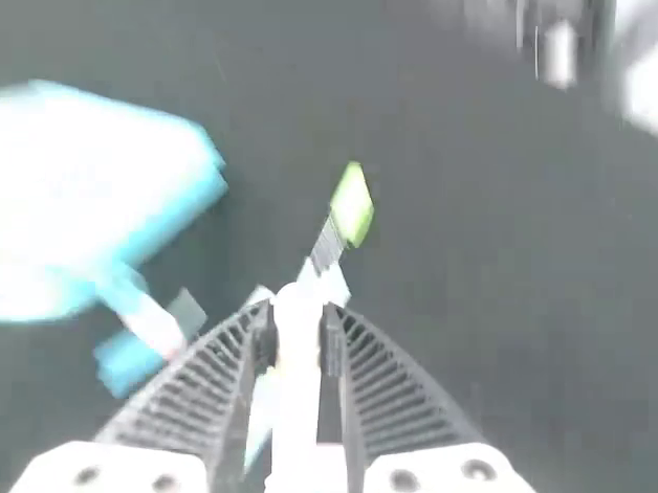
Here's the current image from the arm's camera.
farther target (the point at (602, 194), the point at (450, 394)):
The point at (602, 194)
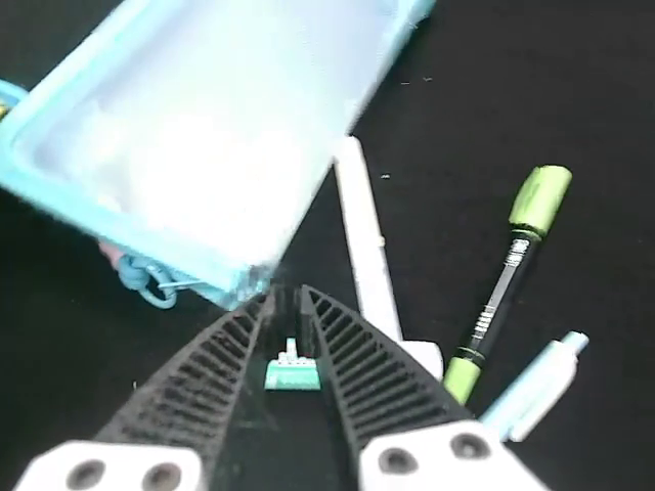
farther target (the point at (397, 23), the point at (216, 208)):
The point at (397, 23)
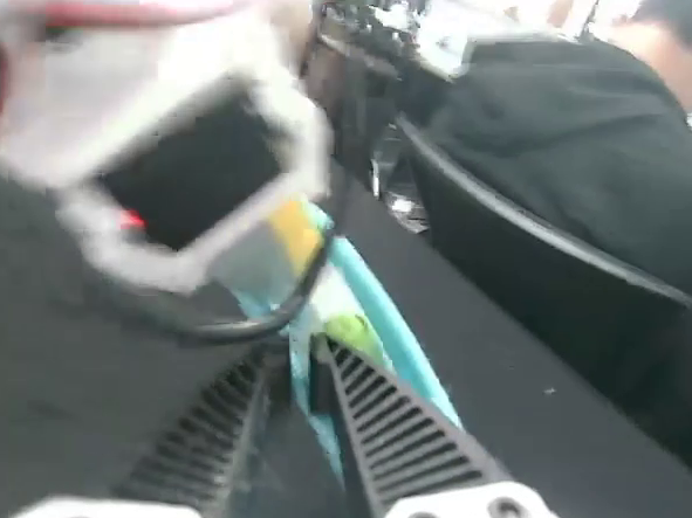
farther target (the point at (111, 26), the point at (107, 335)):
The point at (107, 335)
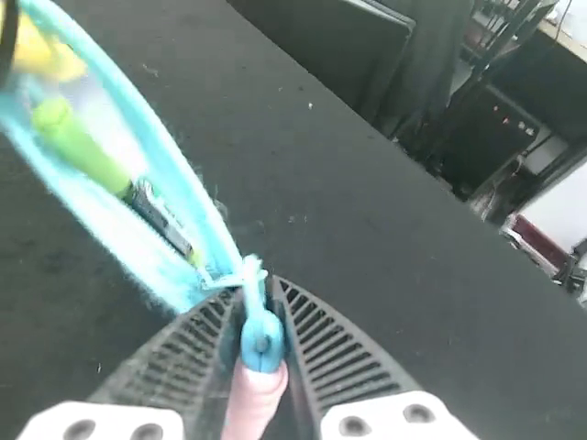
farther target (the point at (475, 244), the point at (110, 182)):
The point at (475, 244)
